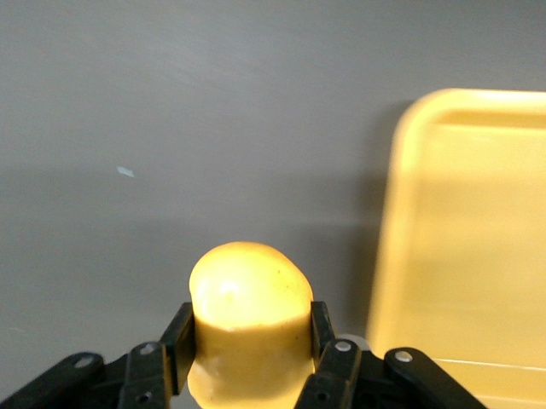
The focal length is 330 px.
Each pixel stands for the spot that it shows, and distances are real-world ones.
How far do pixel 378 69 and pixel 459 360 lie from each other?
270 mm

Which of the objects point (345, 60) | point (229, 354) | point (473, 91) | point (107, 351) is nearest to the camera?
point (229, 354)

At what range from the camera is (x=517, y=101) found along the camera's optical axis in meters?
0.221

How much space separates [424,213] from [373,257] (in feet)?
0.187

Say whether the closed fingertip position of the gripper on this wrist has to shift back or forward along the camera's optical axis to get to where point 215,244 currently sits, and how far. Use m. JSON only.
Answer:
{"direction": "forward", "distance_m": 0.137}

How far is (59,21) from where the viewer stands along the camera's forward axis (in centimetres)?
26.2

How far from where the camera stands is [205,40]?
25.6cm

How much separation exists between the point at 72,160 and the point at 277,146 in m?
0.184

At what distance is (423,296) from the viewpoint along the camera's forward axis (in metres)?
0.292

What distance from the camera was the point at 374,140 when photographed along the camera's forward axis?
0.867ft

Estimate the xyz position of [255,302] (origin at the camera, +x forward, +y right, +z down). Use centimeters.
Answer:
(14.0, -0.9, 4.0)

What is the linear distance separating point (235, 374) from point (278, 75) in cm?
21.2

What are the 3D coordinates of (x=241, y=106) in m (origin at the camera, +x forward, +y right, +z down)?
(0.267, -0.028, -0.083)

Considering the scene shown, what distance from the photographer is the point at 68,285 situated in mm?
327

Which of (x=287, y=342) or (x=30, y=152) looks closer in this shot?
(x=287, y=342)

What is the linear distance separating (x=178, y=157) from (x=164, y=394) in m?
0.224

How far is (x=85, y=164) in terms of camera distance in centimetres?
29.1

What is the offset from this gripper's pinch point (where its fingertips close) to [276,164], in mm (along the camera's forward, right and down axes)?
(112, 11, -98)

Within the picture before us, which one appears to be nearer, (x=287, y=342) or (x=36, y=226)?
(x=287, y=342)

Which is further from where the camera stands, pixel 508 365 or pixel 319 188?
pixel 508 365

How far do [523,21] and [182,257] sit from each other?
32.6 centimetres

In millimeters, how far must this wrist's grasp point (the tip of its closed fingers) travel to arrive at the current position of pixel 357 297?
162

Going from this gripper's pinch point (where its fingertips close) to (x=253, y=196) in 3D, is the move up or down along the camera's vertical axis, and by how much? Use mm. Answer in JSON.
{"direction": "up", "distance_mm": 72}

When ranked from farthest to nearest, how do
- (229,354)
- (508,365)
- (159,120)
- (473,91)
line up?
(508,365) → (159,120) → (473,91) → (229,354)

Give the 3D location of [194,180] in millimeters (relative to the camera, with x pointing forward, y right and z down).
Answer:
(287, -71, -24)

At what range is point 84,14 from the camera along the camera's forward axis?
25.9cm

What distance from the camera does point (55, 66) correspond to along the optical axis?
271 mm
